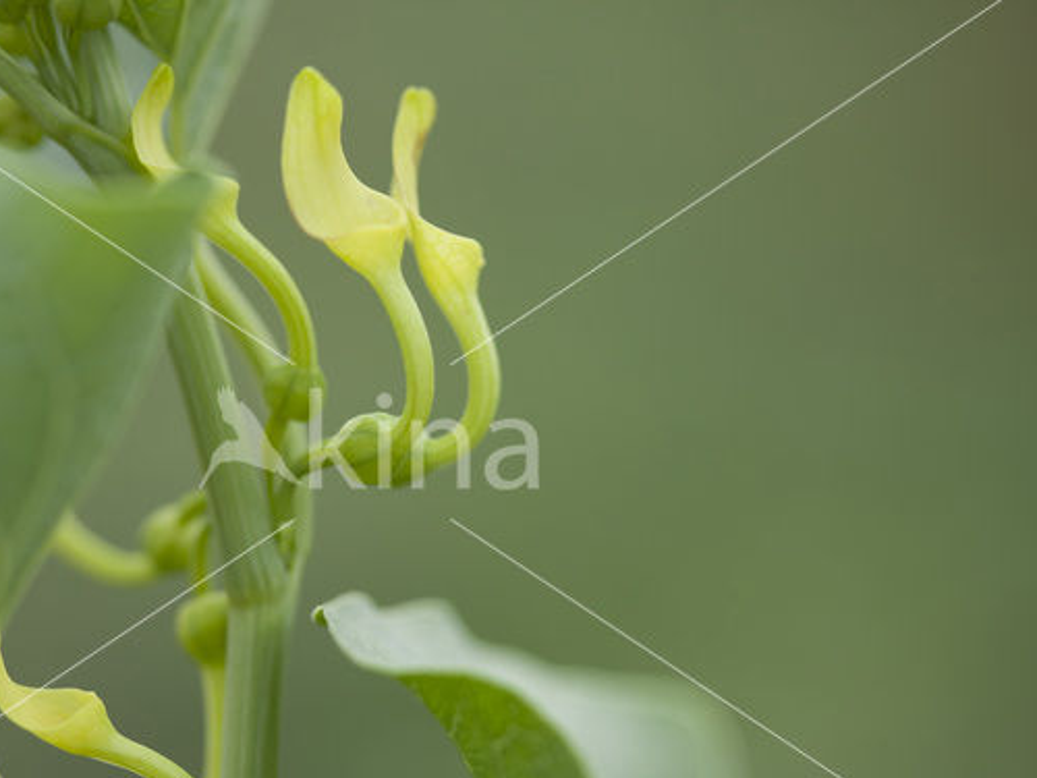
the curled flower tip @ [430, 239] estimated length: 1.6 cm
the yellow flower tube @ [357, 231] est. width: 0.6 cm
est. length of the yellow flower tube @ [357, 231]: 2.5 cm
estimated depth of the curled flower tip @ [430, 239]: 14.6 cm
